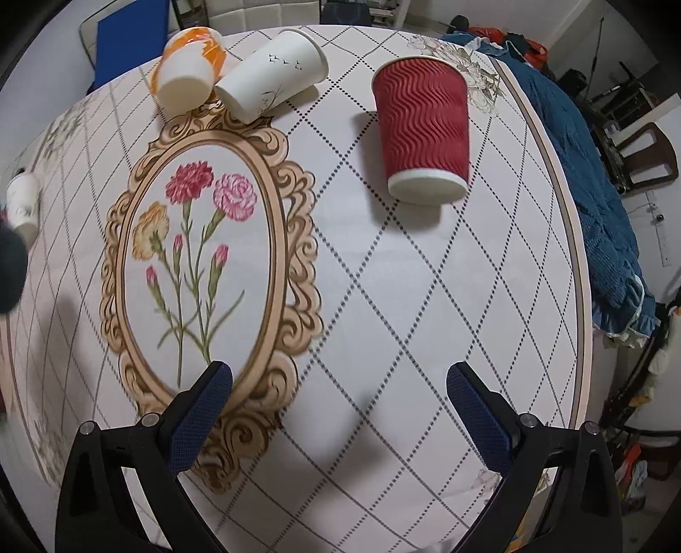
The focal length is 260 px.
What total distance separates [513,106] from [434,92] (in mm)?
242

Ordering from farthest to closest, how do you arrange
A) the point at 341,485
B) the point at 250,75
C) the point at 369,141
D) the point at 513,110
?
the point at 513,110
the point at 369,141
the point at 341,485
the point at 250,75

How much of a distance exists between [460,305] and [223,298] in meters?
0.189

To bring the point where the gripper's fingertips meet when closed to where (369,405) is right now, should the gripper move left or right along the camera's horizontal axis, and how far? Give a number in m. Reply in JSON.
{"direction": "right", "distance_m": 0.023}

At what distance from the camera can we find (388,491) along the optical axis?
0.179 meters

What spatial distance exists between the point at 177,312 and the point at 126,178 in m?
0.162

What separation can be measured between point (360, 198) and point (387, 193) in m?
0.024

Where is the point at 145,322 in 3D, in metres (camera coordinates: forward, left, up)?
(0.177, 0.162, -0.028)

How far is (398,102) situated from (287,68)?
0.098 m

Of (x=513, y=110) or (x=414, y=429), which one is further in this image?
(x=513, y=110)

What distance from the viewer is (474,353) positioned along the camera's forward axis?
198 millimetres

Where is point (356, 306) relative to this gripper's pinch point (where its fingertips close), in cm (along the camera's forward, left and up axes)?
(6.5, -1.3, 2.4)

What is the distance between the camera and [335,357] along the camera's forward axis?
18.9 centimetres

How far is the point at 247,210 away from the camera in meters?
0.193

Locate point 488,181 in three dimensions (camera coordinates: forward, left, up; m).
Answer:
(0.219, -0.153, 0.110)

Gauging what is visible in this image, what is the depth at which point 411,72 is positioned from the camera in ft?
0.460

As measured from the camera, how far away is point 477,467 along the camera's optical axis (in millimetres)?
187

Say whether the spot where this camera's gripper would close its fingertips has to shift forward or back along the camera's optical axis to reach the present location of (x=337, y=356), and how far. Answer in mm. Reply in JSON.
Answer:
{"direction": "forward", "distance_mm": 60}

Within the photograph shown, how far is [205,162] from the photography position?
0.195 metres

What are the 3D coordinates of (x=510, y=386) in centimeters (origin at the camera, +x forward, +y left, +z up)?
(19.9, -16.5, -9.3)

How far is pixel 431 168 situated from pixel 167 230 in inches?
8.28

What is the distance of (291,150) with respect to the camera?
203mm

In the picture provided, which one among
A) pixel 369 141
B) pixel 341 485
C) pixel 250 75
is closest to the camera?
pixel 250 75

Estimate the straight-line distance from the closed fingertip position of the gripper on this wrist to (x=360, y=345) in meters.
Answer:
0.064

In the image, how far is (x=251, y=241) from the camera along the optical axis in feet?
0.630

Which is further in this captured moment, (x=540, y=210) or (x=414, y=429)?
(x=540, y=210)

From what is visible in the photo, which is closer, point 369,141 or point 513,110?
point 369,141
